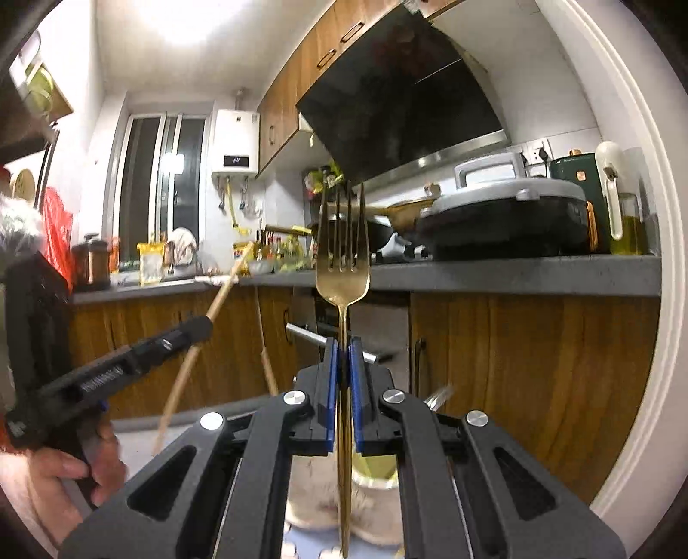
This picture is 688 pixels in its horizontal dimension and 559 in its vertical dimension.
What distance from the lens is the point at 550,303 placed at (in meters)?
0.264

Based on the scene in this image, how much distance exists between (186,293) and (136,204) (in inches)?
41.13

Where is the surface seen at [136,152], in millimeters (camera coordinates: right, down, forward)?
(-1607, -1018, 1433)

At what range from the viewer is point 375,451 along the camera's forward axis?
6.5 centimetres

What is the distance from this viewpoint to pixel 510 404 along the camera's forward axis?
31.4 centimetres

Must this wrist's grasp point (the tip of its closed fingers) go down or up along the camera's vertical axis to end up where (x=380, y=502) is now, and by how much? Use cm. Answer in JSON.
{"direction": "down", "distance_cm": 15.5}

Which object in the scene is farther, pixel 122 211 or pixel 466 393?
pixel 122 211

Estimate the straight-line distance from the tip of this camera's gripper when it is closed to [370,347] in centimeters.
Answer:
48.8

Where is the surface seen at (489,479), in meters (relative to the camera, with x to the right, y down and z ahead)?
(0.034, 0.046, 0.041)

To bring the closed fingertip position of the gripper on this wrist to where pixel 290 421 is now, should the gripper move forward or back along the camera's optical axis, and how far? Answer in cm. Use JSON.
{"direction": "back", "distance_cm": 6.0}

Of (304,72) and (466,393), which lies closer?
(466,393)

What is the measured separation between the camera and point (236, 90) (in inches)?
65.25

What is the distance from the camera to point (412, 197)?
114.8cm

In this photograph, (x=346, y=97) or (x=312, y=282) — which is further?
(x=346, y=97)

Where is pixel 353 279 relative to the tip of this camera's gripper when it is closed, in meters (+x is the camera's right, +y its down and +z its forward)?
(0.005, -0.038, 0.004)

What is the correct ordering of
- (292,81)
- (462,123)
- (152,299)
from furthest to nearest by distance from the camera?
(292,81), (152,299), (462,123)

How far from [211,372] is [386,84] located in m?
1.571

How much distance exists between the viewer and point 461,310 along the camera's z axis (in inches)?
15.42

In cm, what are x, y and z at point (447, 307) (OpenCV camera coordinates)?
(17.6, 4.1, 41.4)

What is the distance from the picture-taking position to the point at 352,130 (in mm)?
1095

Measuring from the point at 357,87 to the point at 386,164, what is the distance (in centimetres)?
38.4

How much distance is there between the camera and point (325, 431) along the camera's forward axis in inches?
2.60

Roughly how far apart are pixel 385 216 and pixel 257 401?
4.086 ft

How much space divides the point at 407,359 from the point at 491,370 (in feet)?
0.604

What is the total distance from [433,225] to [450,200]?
48 mm

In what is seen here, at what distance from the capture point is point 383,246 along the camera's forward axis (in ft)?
3.675

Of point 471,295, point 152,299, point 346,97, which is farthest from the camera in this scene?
point 152,299
